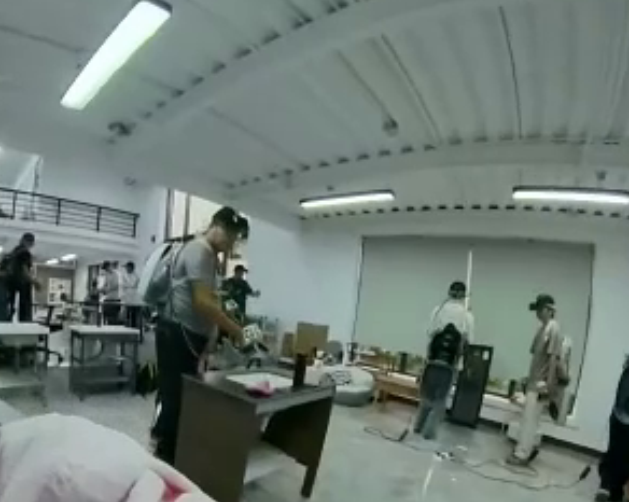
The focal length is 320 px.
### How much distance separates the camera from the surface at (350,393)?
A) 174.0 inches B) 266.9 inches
A) 174.0 inches

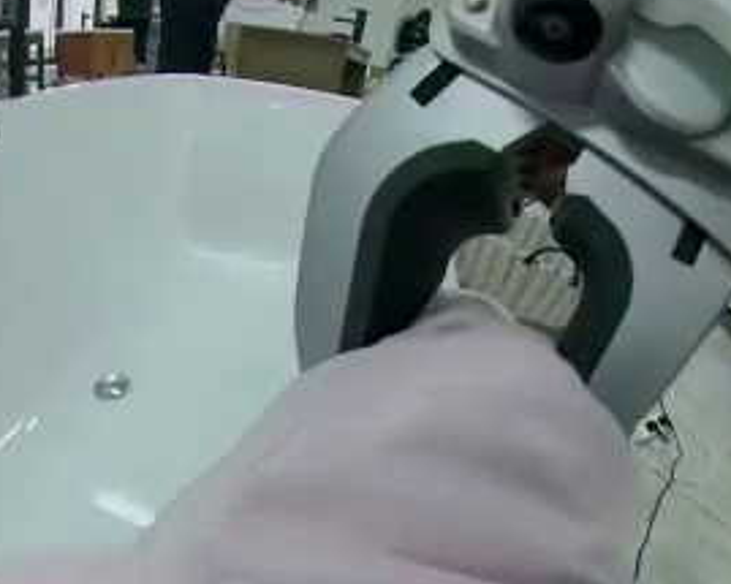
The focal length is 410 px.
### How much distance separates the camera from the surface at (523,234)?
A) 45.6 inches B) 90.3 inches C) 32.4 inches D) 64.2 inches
A) 45.6 inches

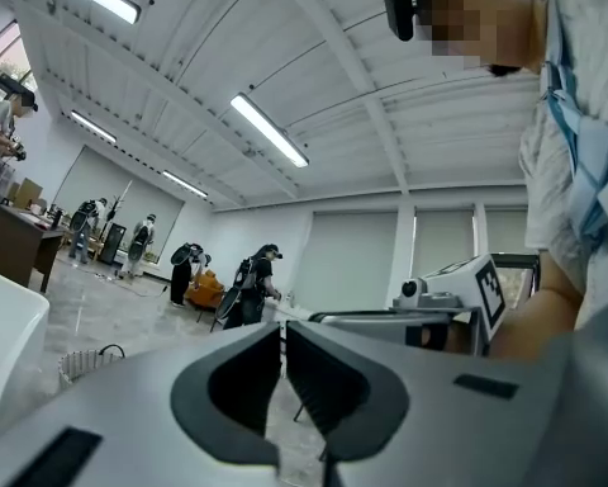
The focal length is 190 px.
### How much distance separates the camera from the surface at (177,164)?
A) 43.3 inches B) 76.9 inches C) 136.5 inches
C) 136.5 inches

